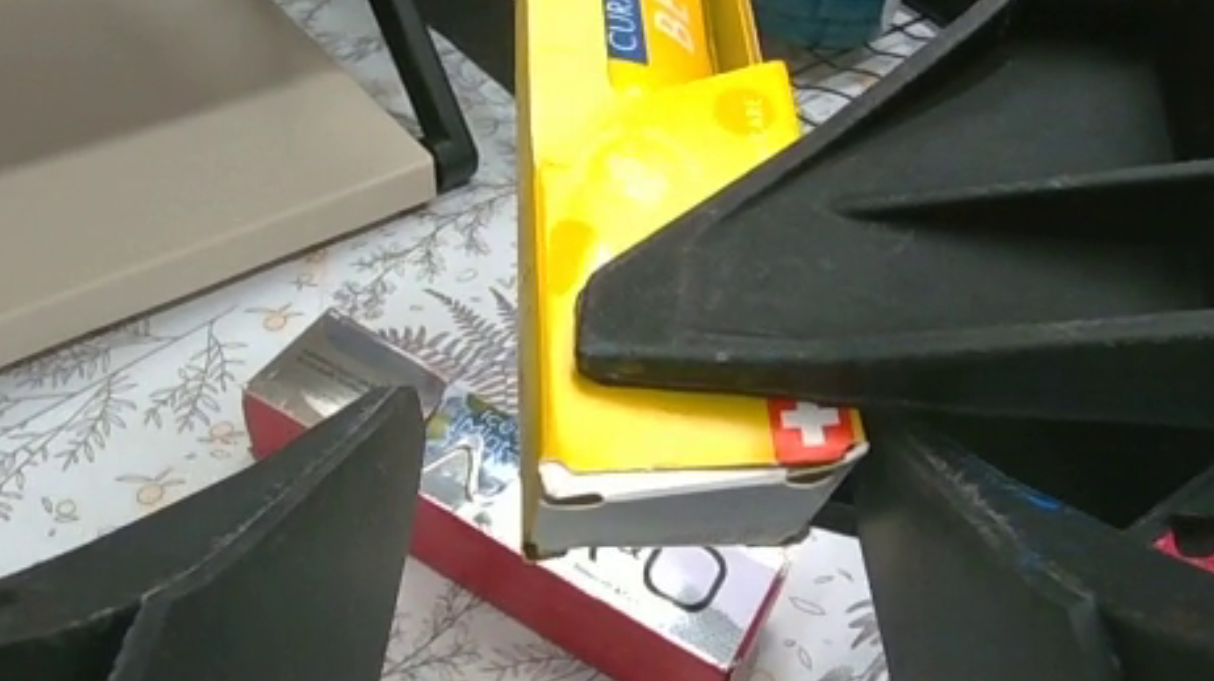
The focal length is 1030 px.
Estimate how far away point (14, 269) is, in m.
0.38
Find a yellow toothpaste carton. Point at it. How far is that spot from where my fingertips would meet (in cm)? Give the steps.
Where the fingertips would meet: at (632, 418), depth ~ 14.9 cm
Yellow toothpaste carton: at (647, 88), depth ~ 14.7 cm
Forward = object depth - fingertip depth = 14.7 - 14.9 = -0.2 cm
Right of the fingertips ~ 0.2 cm
Down from the fingertips ~ -4.7 cm
Total distance = sqrt(forward**2 + right**2 + down**2) = sqrt((-0.2)**2 + 0.2**2 + (-4.7)**2) = 4.7 cm
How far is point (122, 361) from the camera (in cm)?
39.5
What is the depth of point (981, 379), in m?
0.11
